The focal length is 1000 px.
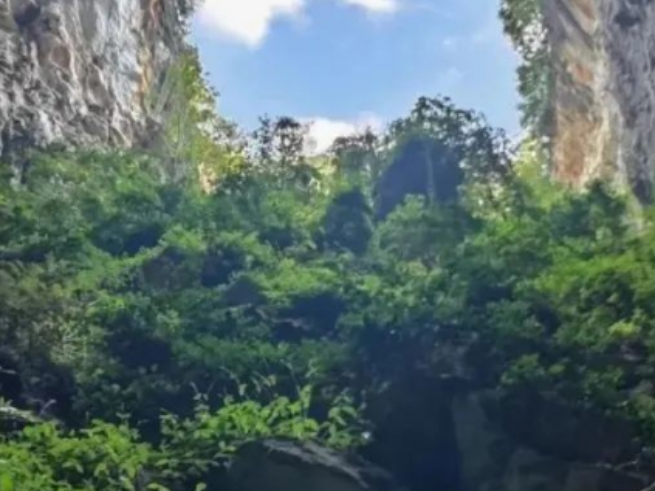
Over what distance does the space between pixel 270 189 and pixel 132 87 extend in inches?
272

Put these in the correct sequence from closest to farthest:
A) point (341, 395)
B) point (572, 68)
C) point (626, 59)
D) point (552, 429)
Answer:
point (552, 429), point (341, 395), point (626, 59), point (572, 68)

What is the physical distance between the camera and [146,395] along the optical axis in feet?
28.2

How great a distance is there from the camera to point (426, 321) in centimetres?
853

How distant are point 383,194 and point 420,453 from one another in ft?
22.9

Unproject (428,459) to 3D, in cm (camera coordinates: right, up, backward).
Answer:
(77, -163, -755)

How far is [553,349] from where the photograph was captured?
761 centimetres

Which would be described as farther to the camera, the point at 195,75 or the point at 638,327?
the point at 195,75

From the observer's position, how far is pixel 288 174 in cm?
1564

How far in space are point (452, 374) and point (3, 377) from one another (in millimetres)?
3668

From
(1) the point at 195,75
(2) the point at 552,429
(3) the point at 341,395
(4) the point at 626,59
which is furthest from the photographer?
(1) the point at 195,75

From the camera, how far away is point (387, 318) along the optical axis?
8.71m

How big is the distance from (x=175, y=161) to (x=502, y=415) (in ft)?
43.0

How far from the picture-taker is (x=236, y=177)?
14.3 metres

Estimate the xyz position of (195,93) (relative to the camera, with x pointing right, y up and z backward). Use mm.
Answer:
(-2926, 3379, -22966)

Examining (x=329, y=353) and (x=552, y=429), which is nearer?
(x=552, y=429)

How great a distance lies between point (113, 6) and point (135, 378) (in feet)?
41.0

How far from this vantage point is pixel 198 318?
32.0 ft

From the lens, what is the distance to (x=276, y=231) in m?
12.9

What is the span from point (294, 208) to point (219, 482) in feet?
21.4

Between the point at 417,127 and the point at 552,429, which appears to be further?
the point at 417,127

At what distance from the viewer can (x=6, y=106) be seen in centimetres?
1464

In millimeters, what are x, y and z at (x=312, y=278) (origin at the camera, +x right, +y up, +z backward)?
(-158, -348, -10629)
